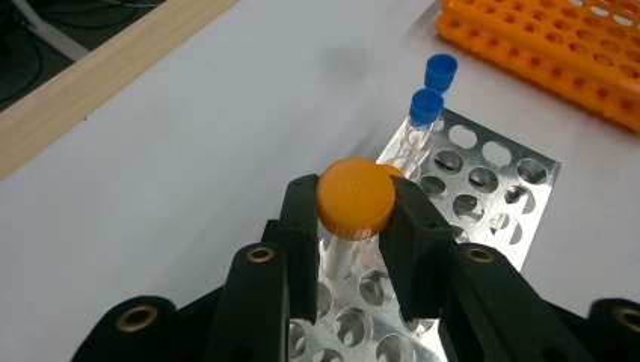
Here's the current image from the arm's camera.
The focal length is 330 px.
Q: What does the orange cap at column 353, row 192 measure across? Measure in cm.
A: 2 cm
